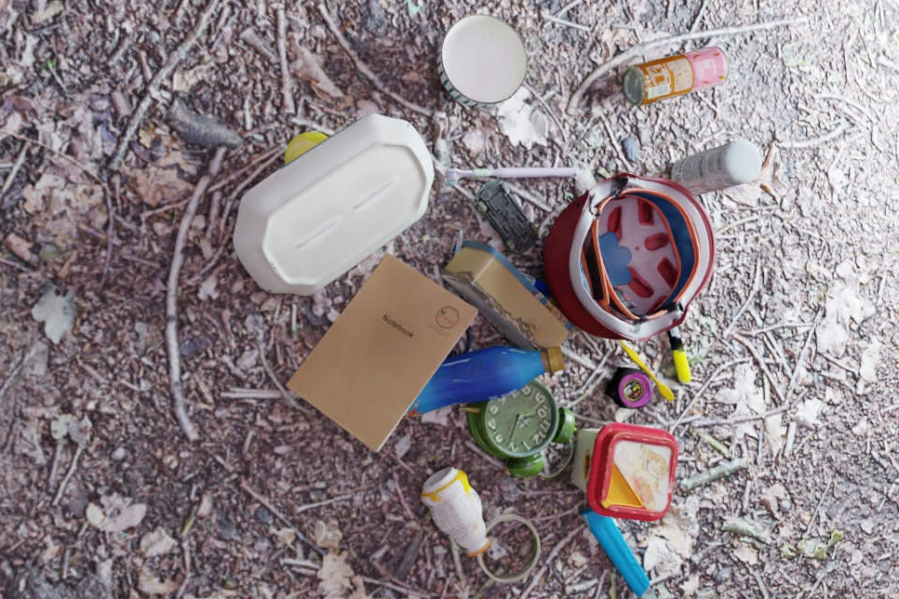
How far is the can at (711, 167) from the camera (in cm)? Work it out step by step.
Edge pixels: (670, 179), (762, 157)
Real size ≈ 12.9 cm
Size in the image = √((762 − 670)² + (179 − 157)²) = 95 px
Focal length ≈ 850 px
Depth = focal length × real size ÷ size in the image = 850 × 12.9 ÷ 95 = 115.4 cm
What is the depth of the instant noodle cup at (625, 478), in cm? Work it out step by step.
Edge pixels: (571, 474), (675, 474)
Real size ≈ 13.5 cm
Size in the image = 675 − 571 = 104 px
Depth = focal length × real size ÷ size in the image = 850 × 13.5 ÷ 104 = 110.3 cm
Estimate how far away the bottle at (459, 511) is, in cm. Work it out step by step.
Edge pixels: (435, 472), (481, 552)
Real size ≈ 11.5 cm
Size in the image = √((481 − 435)² + (552 − 472)²) = 92 px
Depth = focal length × real size ÷ size in the image = 850 × 11.5 ÷ 92 = 106.2 cm
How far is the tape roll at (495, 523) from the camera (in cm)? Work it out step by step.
Edge pixels: (508, 512), (508, 583)
Real size ≈ 9.1 cm
Size in the image = 583 − 512 = 71 px
Depth = focal length × real size ÷ size in the image = 850 × 9.1 ÷ 71 = 108.9 cm
